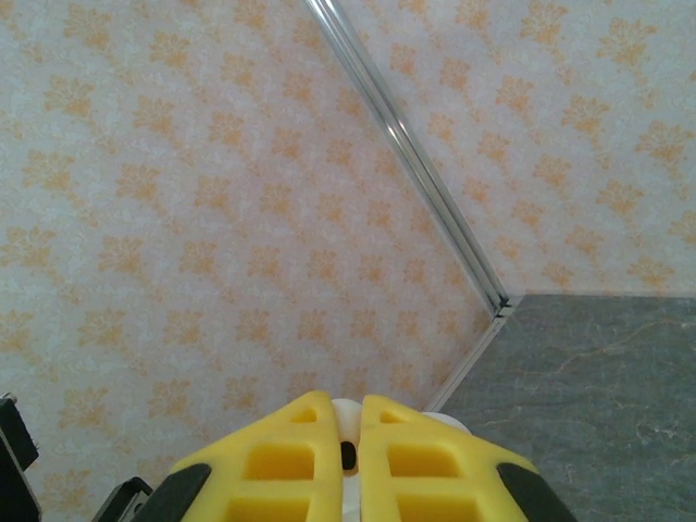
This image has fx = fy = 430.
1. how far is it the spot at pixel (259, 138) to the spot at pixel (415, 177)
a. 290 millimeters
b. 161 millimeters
a
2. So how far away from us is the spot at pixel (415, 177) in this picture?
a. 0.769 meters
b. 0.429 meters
a
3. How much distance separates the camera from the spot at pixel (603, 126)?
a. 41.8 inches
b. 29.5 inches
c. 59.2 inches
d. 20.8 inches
d
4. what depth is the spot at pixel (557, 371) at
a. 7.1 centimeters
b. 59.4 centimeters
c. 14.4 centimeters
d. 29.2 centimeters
b
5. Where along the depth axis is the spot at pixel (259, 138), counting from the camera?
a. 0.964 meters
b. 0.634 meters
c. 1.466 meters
b
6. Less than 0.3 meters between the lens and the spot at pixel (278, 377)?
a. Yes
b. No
b
